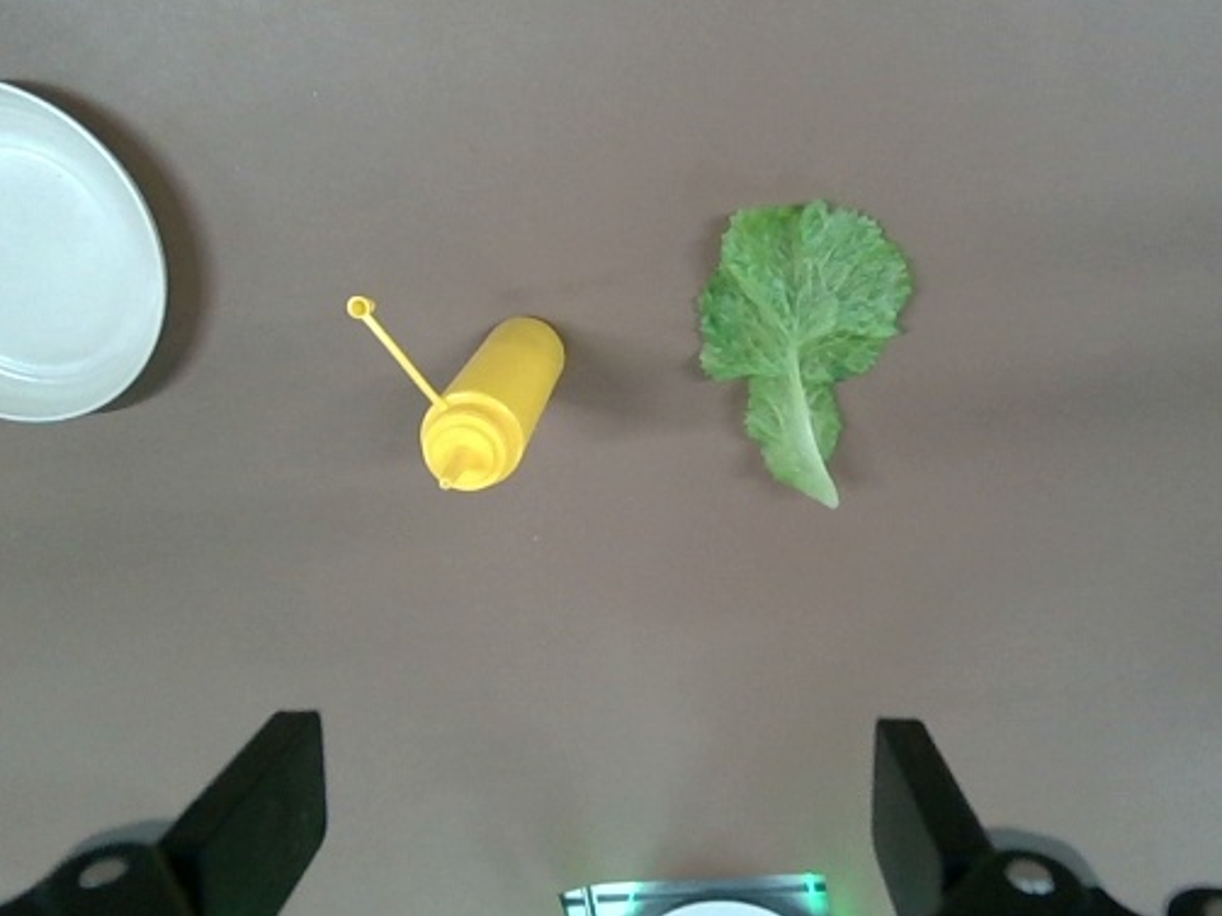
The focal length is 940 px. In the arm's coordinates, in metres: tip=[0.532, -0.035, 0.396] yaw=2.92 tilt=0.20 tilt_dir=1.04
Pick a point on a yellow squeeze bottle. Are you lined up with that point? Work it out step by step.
Yellow squeeze bottle: pixel (477, 428)
Where the gripper would land: (685, 290)
Gap right in the image ~ -0.087 m
Gap up in the image ~ -0.032 m
Image right, in the arm's axes = (cos(yaw), sin(yaw)) = (cos(2.92), sin(2.92)) = (-0.976, 0.220)
Image up, in the arm's axes = (-sin(yaw), cos(yaw)) = (-0.220, -0.976)
Move = gap right * image right + gap up * image up = -0.087 * (-0.976, 0.220) + (-0.032) * (-0.220, -0.976) = (0.092, 0.012) m
Goal = tip + move = (0.532, -0.035) + (0.092, 0.012) = (0.624, -0.023) m
Length of the move = sqrt(0.092**2 + 0.012**2) = 0.093 m
Lined up (within 0.02 m)? 0.093 >= 0.02, so no
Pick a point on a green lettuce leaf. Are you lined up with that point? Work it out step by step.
Green lettuce leaf: pixel (805, 295)
Where the gripper would land: (685, 290)
Gap right in the image ~ 0.066 m
Gap up in the image ~ 0.001 m
Image right, in the arm's axes = (cos(yaw), sin(yaw)) = (cos(2.92), sin(2.92)) = (-0.976, 0.220)
Image up, in the arm's axes = (-sin(yaw), cos(yaw)) = (-0.220, -0.976)
Move = gap right * image right + gap up * image up = 0.066 * (-0.976, 0.220) + 0.001 * (-0.220, -0.976) = (-0.065, 0.014) m
Goal = tip + move = (0.532, -0.035) + (-0.065, 0.014) = (0.467, -0.021) m
Length of the move = sqrt((-0.065)**2 + 0.014**2) = 0.066 m
Lined up (within 0.02 m)? 0.066 >= 0.02, so no
